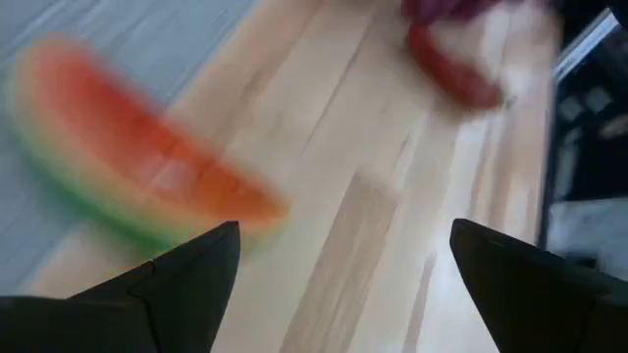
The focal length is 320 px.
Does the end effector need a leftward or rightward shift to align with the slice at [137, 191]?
For alignment with the slice at [137, 191], the direction of travel is left.

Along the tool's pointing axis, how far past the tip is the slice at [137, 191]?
In the gripper's forward direction, the gap from the tips to the slice at [137, 191] measures 6.1 cm.

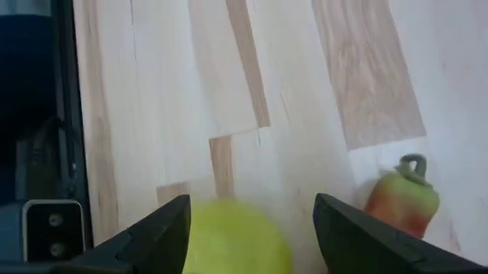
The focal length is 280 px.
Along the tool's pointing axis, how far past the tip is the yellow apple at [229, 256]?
In the gripper's forward direction, the gap from the tips to the yellow apple at [229, 256] measures 4.5 cm.

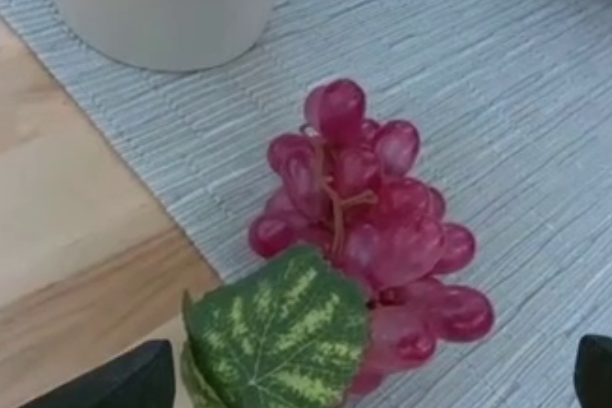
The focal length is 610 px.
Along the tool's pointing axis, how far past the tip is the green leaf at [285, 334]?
In the gripper's forward direction, the gap from the tips to the green leaf at [285, 334] measures 4.3 cm.

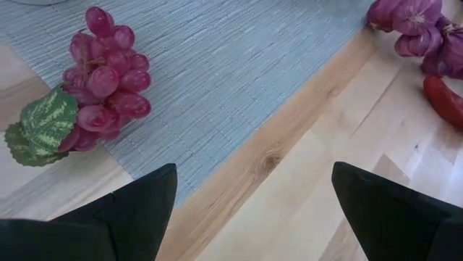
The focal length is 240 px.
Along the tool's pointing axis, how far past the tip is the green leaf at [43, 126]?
In the gripper's forward direction, the gap from the tips to the green leaf at [43, 126] measures 3.9 cm.

